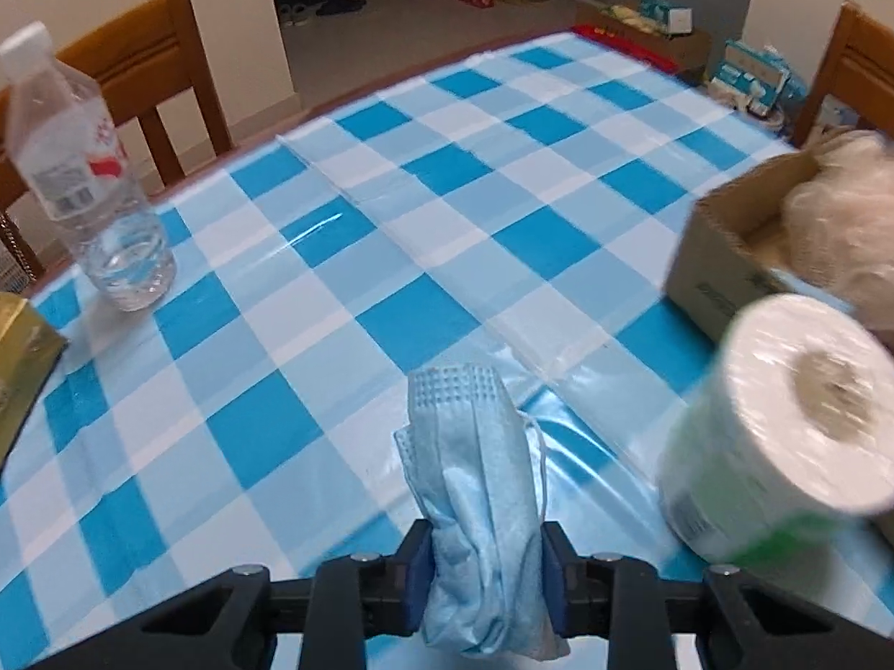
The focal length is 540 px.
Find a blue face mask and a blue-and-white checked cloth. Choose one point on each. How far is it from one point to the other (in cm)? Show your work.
Blue face mask: at (464, 450), depth ≈ 14.7 cm
Blue-and-white checked cloth: at (500, 206), depth ≈ 37.9 cm
Offset in the image plane ≈ 16.1 cm
Depth offset = 37.9 - 14.7 = 23.2 cm
Total distance = √(offset in the image plane² + depth offset²) = √(16.1² + 23.2²) = 28.2 cm
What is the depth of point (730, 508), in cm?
20.5
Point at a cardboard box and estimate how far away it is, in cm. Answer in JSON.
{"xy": [732, 245], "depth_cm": 25.7}
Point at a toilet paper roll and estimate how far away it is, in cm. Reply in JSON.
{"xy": [796, 437], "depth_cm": 17.7}
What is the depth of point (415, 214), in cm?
37.4
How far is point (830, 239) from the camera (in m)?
0.28
